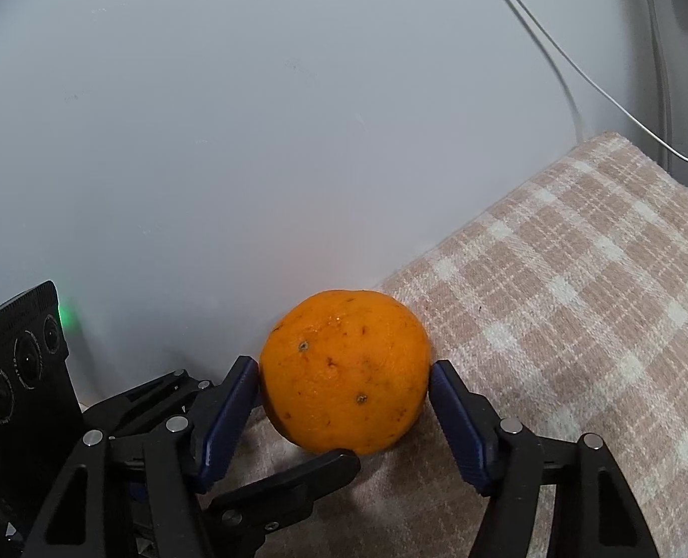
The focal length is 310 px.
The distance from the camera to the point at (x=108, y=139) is 0.087 metres.
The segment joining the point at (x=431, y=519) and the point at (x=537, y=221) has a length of 0.152 metres.
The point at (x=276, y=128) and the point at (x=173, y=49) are 0.055 metres apart.
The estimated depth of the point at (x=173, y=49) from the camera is 0.076 metres.
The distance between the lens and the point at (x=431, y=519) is 0.087 metres.
